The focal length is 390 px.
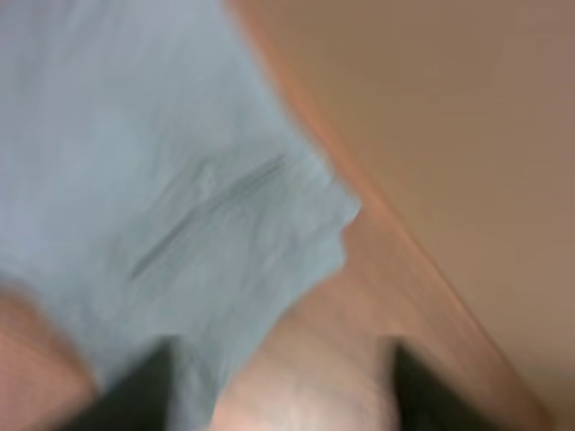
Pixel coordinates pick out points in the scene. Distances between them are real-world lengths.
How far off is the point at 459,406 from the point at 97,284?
26.4 cm

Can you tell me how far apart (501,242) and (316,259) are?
0.934ft

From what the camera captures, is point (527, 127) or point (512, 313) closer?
point (527, 127)

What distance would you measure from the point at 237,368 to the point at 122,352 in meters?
0.106

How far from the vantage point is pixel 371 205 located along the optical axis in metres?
0.527

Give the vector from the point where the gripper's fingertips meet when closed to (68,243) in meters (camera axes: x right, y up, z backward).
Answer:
(-0.146, 0.015, -0.165)

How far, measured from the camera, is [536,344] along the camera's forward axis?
0.709m

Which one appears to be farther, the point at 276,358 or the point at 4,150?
the point at 276,358

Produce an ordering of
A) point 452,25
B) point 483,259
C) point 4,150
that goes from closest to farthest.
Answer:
point 4,150 < point 452,25 < point 483,259

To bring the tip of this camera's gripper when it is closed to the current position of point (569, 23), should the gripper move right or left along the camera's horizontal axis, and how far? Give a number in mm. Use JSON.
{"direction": "right", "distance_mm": 226}

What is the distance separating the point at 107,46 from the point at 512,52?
1.113ft

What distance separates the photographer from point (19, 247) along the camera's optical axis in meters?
0.241

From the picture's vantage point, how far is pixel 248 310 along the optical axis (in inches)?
14.19

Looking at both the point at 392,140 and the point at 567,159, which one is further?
the point at 392,140

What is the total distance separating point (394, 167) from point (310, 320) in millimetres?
229

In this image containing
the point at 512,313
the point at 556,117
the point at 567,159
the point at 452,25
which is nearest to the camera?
the point at 452,25

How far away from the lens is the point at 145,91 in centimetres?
31.2

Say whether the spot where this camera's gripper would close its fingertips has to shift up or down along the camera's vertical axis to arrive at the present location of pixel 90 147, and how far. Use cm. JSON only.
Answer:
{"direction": "up", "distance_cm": 8.2}

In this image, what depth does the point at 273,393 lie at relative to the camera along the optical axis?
1.208 ft

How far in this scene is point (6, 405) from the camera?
227 millimetres

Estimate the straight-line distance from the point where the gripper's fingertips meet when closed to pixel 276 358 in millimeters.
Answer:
300

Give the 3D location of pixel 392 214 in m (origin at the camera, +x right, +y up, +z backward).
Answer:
(0.151, 0.001, -0.561)

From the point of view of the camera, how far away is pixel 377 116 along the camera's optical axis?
455 mm

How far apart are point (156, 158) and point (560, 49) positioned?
0.348 metres

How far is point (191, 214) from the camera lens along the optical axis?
12.94 inches

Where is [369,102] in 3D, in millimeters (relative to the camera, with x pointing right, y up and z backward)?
(94, 130, -445)

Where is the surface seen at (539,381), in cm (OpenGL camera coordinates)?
(53.9, -35.4, -82.1)
